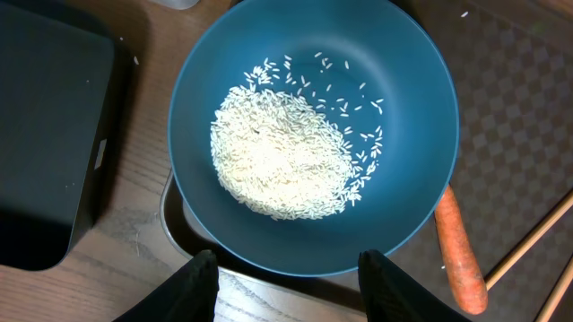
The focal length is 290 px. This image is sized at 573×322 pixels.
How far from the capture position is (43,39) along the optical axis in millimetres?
221

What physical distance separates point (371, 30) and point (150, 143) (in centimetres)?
19.4

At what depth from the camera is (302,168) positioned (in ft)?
0.787

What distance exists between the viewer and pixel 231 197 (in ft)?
0.774

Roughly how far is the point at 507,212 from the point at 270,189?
226mm

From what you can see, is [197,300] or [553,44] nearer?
[197,300]

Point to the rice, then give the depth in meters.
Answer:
(279, 157), 0.236 meters

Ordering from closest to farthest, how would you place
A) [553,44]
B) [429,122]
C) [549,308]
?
[429,122], [553,44], [549,308]

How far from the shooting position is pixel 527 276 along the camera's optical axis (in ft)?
0.928

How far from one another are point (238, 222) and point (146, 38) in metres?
0.161

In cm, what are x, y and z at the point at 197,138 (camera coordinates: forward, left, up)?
(21.7, 6.6, 1.7)

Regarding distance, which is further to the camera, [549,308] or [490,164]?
[549,308]

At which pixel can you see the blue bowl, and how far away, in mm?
(404, 107), 232 mm

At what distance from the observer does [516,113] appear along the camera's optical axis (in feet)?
0.838

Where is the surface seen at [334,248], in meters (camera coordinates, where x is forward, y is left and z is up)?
(0.230, -0.038, -0.069)

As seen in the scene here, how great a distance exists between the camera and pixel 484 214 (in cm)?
26.9

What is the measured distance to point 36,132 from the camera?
0.758ft

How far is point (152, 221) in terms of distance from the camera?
25.0cm

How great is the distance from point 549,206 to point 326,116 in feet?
0.768
